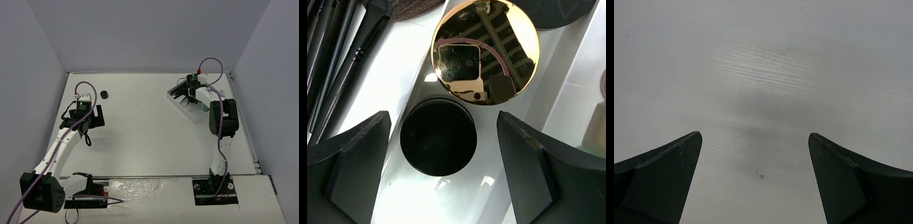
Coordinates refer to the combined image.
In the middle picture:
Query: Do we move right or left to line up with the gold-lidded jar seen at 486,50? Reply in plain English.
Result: That's right.
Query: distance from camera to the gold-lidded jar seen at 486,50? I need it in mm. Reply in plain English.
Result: The gold-lidded jar seen at 486,50 sits about 123 mm away.
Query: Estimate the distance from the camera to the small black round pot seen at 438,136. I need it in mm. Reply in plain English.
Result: Approximately 140 mm.
